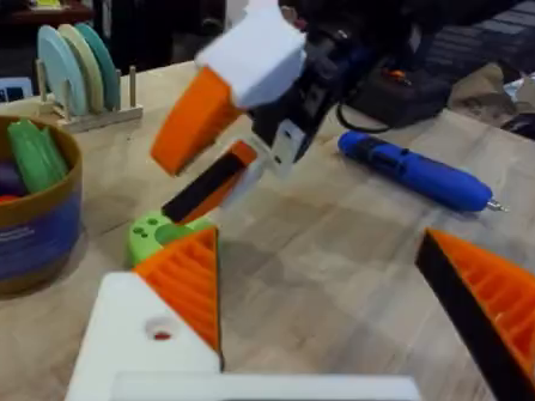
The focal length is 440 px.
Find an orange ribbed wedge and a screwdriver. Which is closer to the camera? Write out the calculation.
Orange ribbed wedge: at (188, 281), depth ≈ 13.2 cm
Screwdriver: at (414, 170), depth ≈ 56.1 cm
Depths: 13.2 < 56.1
Closer to the camera: orange ribbed wedge
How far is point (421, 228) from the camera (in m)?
0.516
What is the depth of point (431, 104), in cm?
78.8
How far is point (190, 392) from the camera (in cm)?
8.9
